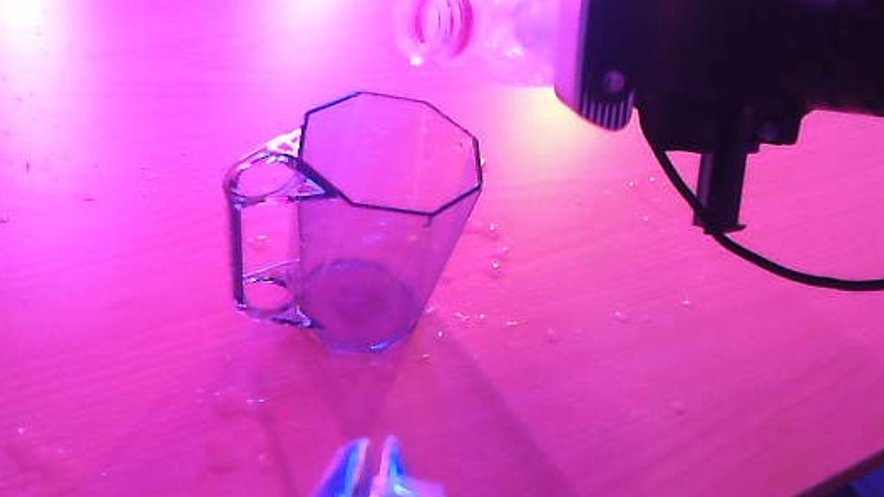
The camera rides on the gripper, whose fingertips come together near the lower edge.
Operator question: is the bottle located at (488, 20) to the gripper's left in this view? Answer in JSON.
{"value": false}
if the hand moves 20 centimeters straight ahead, does it still fall short of the bottle located at (488, 20)
Answer in JSON.
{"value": true}
how far till the fingertips are even with the mug
[centimetres] Answer in JSON.
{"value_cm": 22}
